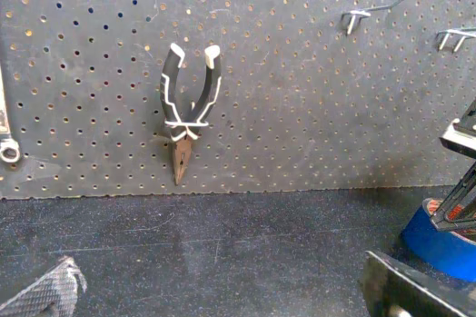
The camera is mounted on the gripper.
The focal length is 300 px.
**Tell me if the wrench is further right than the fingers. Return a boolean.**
False

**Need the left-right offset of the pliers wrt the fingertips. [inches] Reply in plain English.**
Measured sideways from the fingers, the position of the pliers is 1.7 inches left.

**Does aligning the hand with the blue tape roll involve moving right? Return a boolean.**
True

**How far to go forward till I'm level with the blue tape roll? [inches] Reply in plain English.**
In the gripper's forward direction, the gap from the tips to the blue tape roll measures 7.3 inches.

